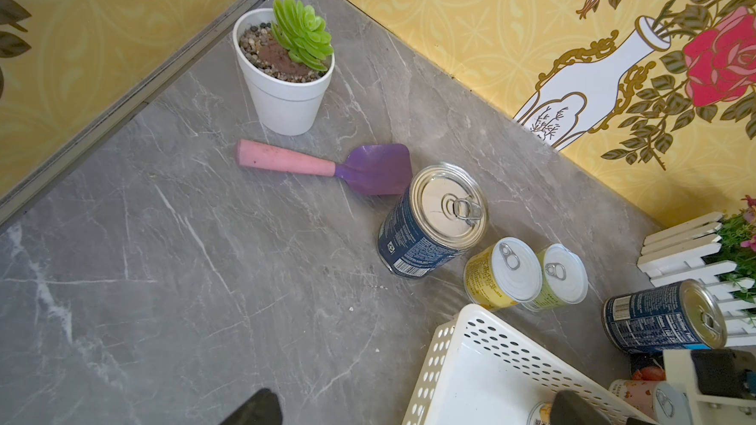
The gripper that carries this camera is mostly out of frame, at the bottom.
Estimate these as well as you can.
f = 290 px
Q: If the gripper moves 600mm in the direction it points, is it still short of the pink-handled purple scoop, or not? Return a boolean.
A: false
Q: Is it a move to the right to line the TCP up with the pink-handled purple scoop? Return a boolean.
A: false
